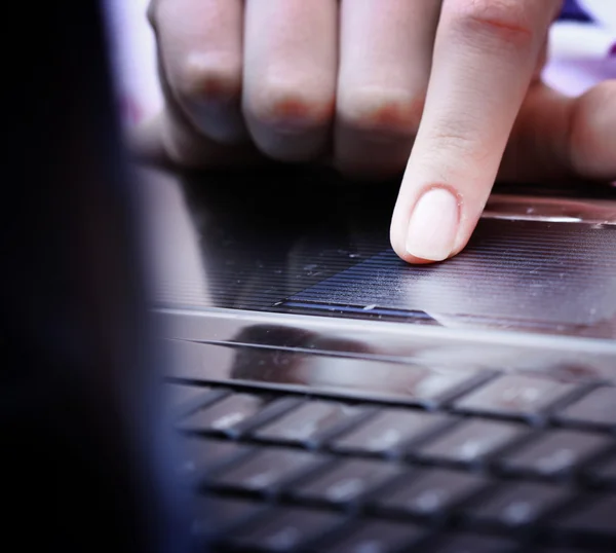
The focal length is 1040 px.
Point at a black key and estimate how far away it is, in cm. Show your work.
Position in the image: (515, 396)
Opposite edges: (456, 403), (576, 389)
Apparent span = sqrt((576 - 456)^2 + (403 - 389)^2) = 121 px
Physical span ≈ 1.7 cm
Distance = focal length * physical span / apparent span = 1040 * 1.7 / 121 = 14.6 cm
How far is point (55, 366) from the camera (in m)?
0.123
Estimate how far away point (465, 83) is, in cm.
20.5
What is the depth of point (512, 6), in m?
0.210
